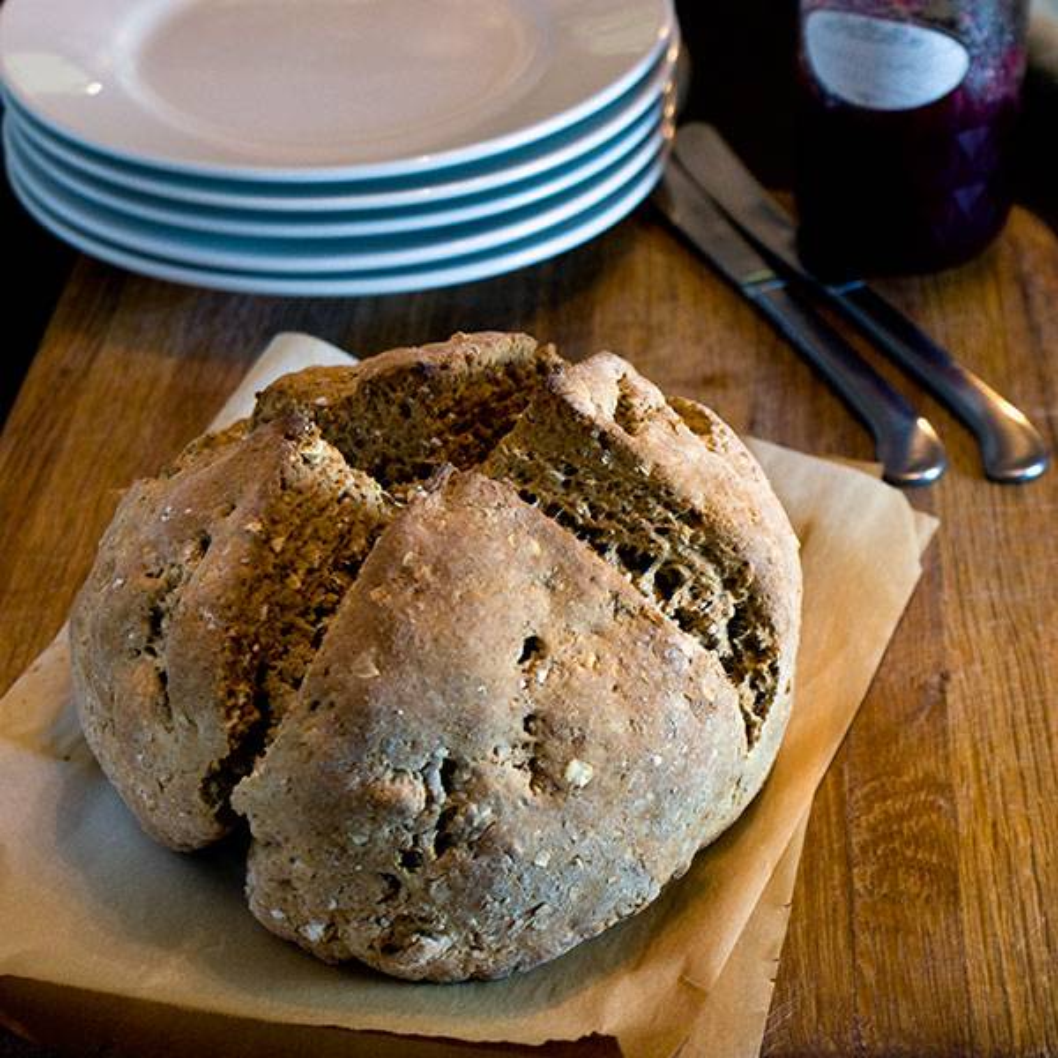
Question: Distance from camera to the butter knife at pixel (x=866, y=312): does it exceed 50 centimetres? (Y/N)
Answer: Y

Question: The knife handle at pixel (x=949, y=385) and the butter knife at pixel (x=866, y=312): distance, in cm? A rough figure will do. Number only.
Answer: 4

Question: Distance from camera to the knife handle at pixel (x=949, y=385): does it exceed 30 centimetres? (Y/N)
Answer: Y

